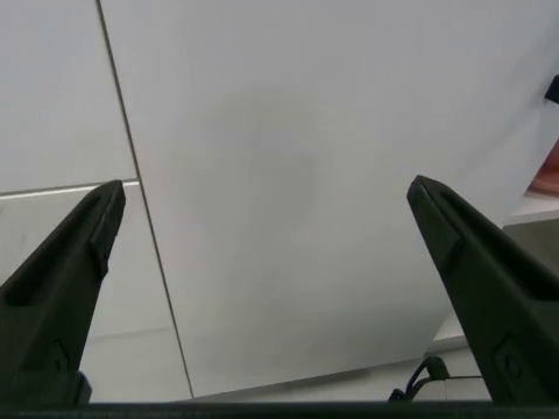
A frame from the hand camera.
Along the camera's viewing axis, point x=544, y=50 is 31.5 cm out.
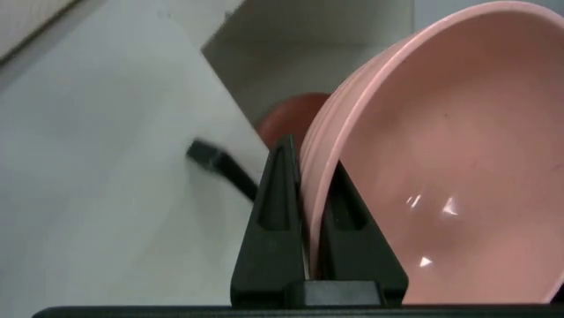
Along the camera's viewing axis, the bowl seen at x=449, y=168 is 15.9 cm out.
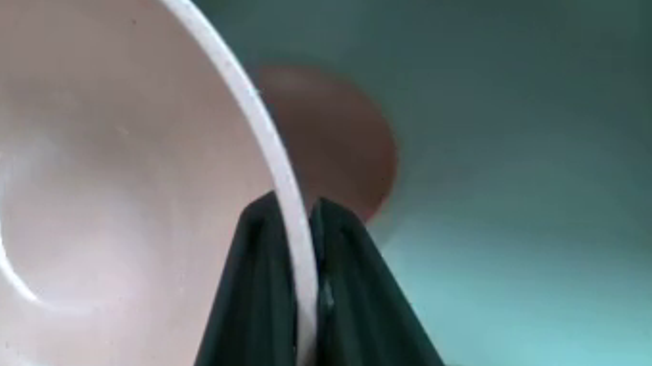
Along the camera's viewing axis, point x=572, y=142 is 40.0 cm out.
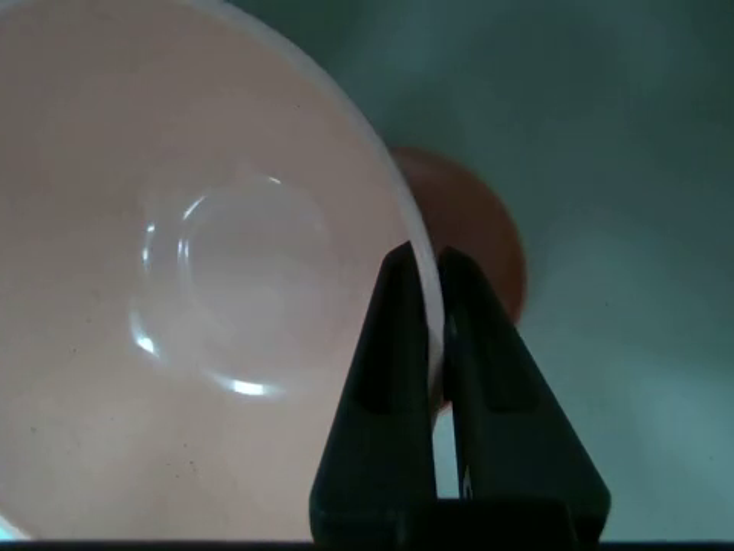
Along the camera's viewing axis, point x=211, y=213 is 17.2 cm out.
